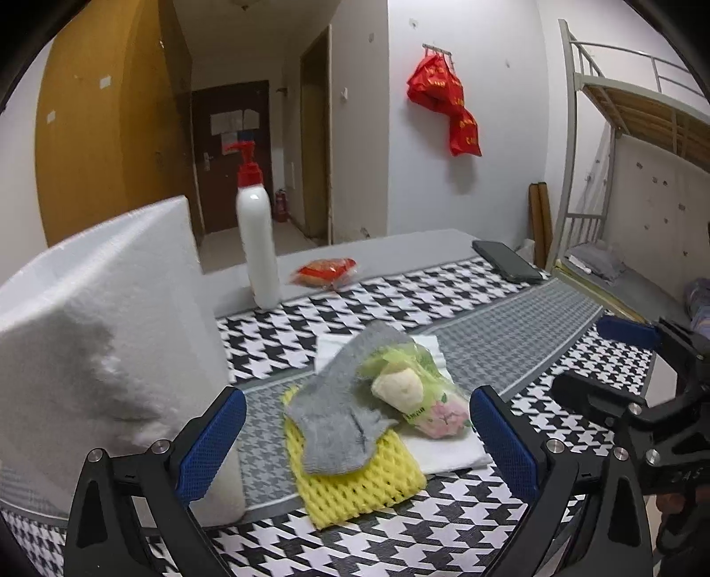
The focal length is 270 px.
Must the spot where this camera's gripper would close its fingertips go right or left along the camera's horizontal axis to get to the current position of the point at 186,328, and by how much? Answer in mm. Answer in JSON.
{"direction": "left", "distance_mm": 86}

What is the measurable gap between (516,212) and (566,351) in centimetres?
198.0

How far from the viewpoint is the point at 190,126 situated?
2353mm

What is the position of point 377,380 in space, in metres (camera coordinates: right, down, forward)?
(0.013, 0.045, 0.168)

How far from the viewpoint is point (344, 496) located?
0.130 meters

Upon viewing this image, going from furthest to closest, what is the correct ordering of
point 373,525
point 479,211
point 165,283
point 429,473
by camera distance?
1. point 479,211
2. point 429,473
3. point 373,525
4. point 165,283

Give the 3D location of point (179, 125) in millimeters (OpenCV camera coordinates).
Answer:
(-1738, -1798, 1789)

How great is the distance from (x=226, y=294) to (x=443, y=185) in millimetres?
1408

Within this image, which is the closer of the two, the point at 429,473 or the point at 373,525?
the point at 373,525

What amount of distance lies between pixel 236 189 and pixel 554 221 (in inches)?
143.58

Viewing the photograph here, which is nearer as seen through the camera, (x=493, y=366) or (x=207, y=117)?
(x=493, y=366)

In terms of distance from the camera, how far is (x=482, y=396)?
9.6cm

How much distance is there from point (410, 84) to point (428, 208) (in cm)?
70.3

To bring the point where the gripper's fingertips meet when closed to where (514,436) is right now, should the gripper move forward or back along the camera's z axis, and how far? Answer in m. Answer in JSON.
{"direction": "back", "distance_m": 0.061}

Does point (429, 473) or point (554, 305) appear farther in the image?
point (554, 305)

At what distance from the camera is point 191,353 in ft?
0.385

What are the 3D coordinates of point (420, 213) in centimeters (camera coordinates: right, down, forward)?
(35.1, -52.9, 141.8)

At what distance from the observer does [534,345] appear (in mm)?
256

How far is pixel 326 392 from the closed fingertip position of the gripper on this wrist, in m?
0.059

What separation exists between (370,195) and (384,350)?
1.439m

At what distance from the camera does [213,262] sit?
2.376 meters

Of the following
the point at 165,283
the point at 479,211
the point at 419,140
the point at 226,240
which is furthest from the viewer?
the point at 226,240

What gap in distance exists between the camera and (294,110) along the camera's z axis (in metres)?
2.283

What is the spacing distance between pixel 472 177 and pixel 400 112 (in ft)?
2.094

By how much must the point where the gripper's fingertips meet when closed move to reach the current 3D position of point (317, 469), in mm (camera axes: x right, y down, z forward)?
(-22, 56, 4)

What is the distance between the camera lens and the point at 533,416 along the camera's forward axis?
181 millimetres

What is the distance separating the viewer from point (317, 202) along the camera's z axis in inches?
103.35
